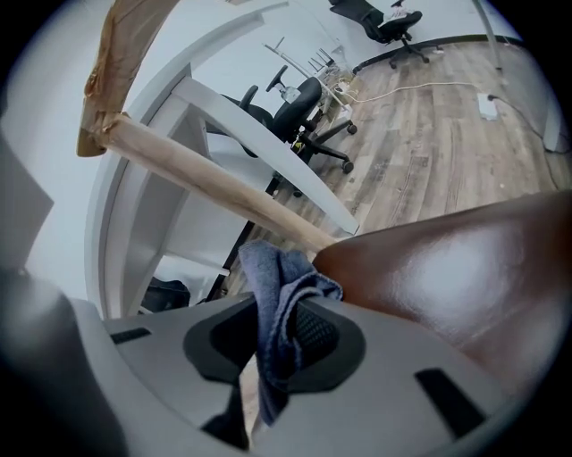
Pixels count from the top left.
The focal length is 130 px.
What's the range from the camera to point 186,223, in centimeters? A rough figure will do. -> roughly 108 cm
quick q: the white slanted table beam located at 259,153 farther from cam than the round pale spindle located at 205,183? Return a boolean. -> true
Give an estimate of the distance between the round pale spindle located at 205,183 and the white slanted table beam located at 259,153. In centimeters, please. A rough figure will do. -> roughly 26 cm
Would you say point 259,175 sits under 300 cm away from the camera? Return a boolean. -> true
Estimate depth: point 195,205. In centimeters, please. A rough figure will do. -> roughly 107 cm
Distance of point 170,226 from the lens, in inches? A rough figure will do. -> roughly 40 in
